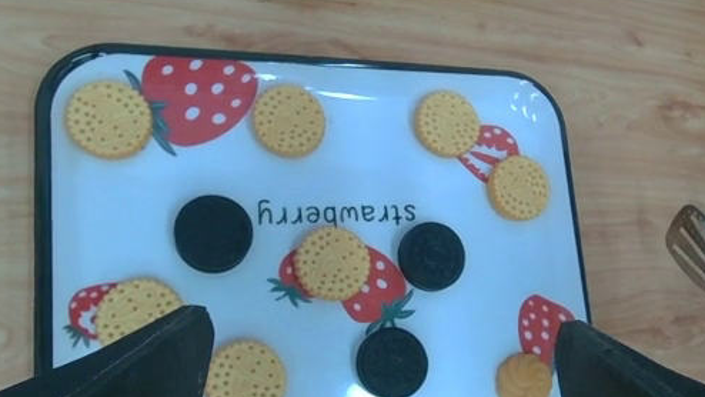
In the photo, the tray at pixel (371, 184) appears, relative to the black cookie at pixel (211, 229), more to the right.
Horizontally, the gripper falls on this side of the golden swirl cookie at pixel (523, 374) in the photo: left
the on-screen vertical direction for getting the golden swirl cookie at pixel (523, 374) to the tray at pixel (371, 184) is up
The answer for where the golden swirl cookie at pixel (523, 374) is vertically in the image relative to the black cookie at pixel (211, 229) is down.
